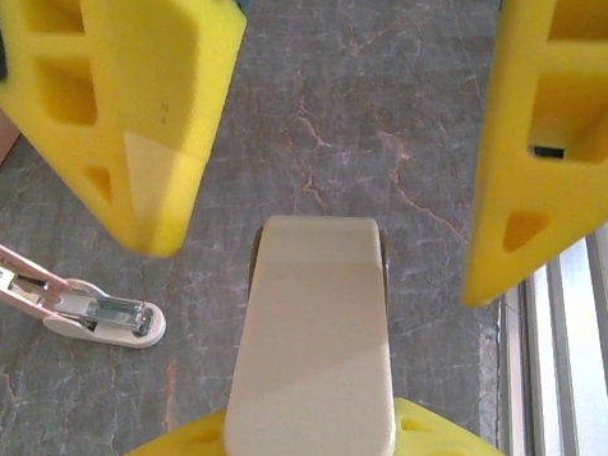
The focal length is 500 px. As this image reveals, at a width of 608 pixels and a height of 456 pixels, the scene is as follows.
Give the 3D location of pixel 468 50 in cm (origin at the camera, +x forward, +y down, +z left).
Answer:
(46.9, -16.4, -15.2)

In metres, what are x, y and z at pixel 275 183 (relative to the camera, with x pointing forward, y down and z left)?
(0.373, -0.033, 0.021)

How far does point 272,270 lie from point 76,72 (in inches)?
1.76

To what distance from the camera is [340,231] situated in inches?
3.70

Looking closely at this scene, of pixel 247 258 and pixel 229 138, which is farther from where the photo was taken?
pixel 229 138

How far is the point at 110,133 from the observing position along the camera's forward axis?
78 mm

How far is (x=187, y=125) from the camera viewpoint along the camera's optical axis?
0.313ft

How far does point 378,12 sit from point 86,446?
0.448 meters

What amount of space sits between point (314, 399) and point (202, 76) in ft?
0.217

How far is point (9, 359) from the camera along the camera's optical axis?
0.292 metres

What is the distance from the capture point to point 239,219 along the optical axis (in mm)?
354

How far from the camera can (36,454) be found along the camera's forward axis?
263mm

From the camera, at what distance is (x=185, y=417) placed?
27.6 centimetres

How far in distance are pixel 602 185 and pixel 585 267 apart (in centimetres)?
31.9

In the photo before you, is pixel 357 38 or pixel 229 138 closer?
pixel 229 138

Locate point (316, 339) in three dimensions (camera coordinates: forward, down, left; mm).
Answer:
(74, 16, -2)

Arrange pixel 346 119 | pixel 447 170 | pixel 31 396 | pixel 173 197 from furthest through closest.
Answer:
1. pixel 346 119
2. pixel 447 170
3. pixel 31 396
4. pixel 173 197

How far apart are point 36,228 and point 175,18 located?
1.005ft

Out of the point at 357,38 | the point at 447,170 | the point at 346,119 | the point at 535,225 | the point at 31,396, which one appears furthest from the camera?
the point at 357,38

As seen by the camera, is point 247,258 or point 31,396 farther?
point 247,258

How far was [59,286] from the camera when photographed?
292 millimetres

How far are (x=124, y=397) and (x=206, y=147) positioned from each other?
22.5 centimetres

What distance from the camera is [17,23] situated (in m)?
0.076
